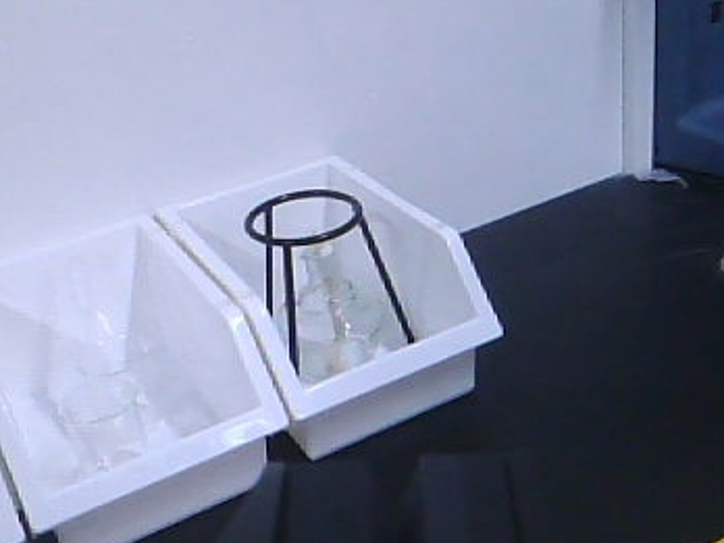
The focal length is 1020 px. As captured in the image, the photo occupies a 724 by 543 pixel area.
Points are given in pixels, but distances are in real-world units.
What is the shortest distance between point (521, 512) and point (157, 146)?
2.239 ft

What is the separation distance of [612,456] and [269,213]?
28.5cm

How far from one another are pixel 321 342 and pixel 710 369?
0.266 meters

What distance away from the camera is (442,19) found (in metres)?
0.829

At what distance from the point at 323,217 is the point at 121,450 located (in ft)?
0.682

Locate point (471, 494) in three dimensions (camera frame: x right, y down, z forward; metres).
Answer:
(0.011, 0.022, 0.101)

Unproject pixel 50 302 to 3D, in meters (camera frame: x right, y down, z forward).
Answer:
(-0.222, 0.023, 0.744)

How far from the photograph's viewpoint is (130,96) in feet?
2.388

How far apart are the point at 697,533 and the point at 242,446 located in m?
0.262

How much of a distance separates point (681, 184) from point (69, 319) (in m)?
0.555

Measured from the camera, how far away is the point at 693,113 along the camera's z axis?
37.72 inches

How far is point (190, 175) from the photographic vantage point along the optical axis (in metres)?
0.774

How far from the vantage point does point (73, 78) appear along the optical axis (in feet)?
2.312

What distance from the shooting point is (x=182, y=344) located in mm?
709

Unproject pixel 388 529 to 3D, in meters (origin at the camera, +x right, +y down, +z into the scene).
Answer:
(0.003, 0.025, 0.100)

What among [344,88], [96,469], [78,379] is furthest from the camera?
[344,88]

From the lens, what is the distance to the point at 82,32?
0.696 m

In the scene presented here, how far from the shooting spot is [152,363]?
75.4 cm

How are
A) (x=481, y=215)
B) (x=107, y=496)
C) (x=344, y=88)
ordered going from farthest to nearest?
(x=481, y=215), (x=344, y=88), (x=107, y=496)

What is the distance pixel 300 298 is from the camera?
70.9cm

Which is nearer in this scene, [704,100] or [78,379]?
[78,379]

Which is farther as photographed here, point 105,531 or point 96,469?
point 96,469

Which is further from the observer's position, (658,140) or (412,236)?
(658,140)
